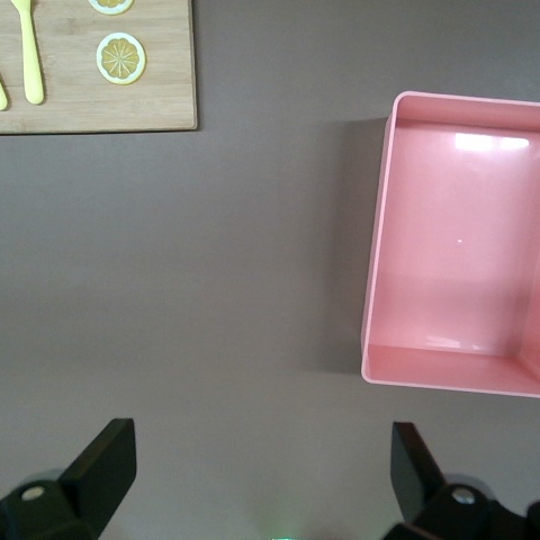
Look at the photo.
Input: need to line the fingers up with the bin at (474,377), which way, left or right?
Options: left | right
Output: right
Input: The bin: how far in front of the fingers, along the direction the hand points?
Options: 0.681 m | 0.181 m | 1.319 m | 0.351 m
Output: 0.351 m
